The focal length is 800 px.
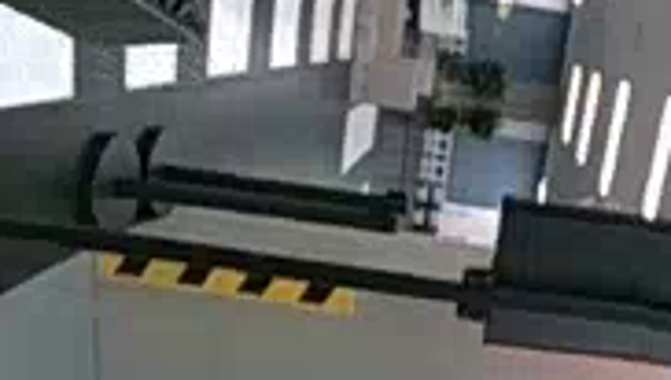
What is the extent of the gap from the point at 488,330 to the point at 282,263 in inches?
18.63

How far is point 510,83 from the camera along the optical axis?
39.055ft

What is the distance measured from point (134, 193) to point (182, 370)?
566 millimetres

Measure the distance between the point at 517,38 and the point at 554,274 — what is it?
10696 mm

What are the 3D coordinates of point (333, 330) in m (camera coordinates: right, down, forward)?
(0.002, 0.433, 2.476)

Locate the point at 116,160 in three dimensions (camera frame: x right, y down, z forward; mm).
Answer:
(-640, -81, 2586)

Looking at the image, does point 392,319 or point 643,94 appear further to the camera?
point 643,94

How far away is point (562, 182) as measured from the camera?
1062.9cm

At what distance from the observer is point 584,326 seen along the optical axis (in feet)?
5.499

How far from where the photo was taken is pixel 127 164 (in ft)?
8.751

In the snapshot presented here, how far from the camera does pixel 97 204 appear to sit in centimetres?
250.1

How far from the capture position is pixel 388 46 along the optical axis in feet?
22.995

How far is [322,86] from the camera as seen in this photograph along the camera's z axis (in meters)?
5.666

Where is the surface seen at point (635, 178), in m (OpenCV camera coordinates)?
(2.741, -0.117, 6.986)

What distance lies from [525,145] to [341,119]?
6.180 metres

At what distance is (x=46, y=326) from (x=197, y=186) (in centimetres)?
57.6

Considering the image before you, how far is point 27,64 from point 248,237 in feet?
3.142

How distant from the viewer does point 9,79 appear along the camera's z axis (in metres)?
2.028

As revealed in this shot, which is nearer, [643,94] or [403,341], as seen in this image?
[403,341]

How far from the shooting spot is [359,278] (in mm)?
1670
